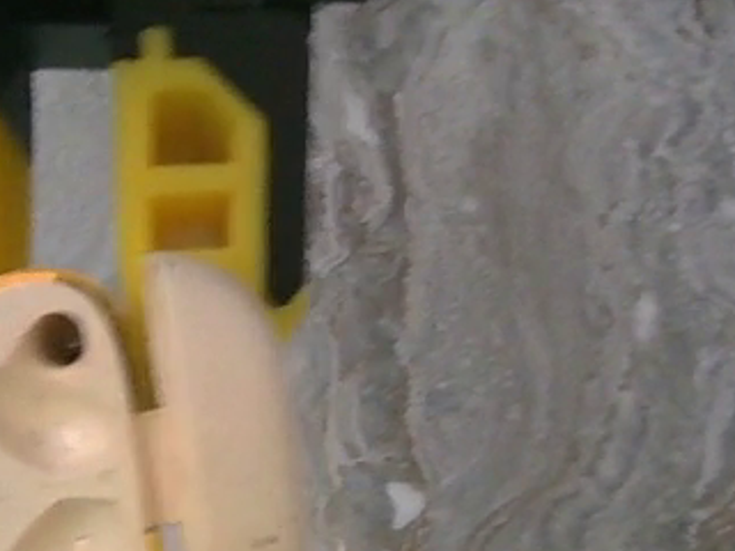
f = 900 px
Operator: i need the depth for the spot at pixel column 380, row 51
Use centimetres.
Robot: about 55 cm
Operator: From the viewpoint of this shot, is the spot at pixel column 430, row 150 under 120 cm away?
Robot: yes
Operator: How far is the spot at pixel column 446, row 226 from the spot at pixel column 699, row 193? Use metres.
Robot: about 0.17 m
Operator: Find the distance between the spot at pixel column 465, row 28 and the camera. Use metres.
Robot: about 0.58 m
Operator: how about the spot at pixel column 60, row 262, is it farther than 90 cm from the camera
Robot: no
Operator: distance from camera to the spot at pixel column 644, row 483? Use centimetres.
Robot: about 44 cm
